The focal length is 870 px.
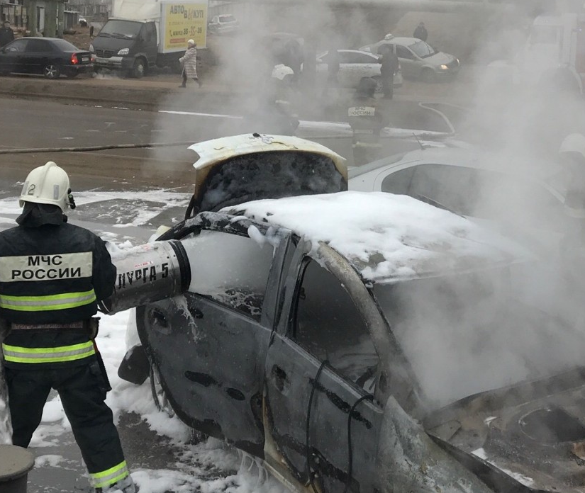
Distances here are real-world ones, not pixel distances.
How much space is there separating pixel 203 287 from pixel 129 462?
102 centimetres

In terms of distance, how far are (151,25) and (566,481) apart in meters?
24.6

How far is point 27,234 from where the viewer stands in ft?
12.8

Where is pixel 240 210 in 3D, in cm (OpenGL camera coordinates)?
(-27, 19, -460)

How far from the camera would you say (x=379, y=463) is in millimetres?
3290

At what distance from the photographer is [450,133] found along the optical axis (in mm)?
8885

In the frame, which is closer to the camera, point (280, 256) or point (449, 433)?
point (449, 433)

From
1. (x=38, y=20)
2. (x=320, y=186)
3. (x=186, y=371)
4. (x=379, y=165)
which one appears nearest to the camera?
(x=186, y=371)

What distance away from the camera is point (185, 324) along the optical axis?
4.60 meters

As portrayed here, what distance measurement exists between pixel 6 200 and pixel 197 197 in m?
6.46

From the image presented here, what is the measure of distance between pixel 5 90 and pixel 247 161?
61.5 feet

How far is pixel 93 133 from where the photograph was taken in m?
16.7

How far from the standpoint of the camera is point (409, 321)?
3700 millimetres

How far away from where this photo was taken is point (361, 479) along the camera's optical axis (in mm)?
3420

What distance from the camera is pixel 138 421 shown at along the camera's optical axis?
206 inches

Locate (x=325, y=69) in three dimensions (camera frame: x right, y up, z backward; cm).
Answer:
(63, 340, -1677)

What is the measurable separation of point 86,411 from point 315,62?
11778 mm

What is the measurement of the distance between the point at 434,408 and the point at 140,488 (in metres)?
1.78

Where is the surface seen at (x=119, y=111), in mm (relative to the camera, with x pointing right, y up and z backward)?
(-3905, 3060, -20193)

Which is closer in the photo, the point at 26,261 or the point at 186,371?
the point at 26,261

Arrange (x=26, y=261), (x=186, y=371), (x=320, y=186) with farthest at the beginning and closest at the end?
(x=320, y=186)
(x=186, y=371)
(x=26, y=261)

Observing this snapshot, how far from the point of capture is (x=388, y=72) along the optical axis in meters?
20.6

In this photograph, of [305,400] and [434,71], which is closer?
[305,400]
